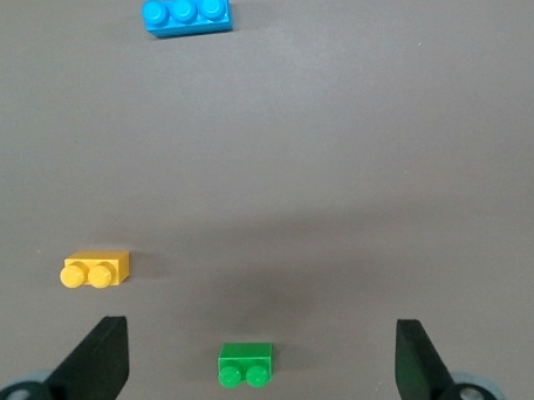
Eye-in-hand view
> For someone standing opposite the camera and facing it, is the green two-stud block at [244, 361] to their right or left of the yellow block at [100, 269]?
Left
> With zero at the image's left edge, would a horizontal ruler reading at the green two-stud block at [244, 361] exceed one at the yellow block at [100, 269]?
Yes
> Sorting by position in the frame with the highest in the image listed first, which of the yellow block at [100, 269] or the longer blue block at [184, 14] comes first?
The longer blue block
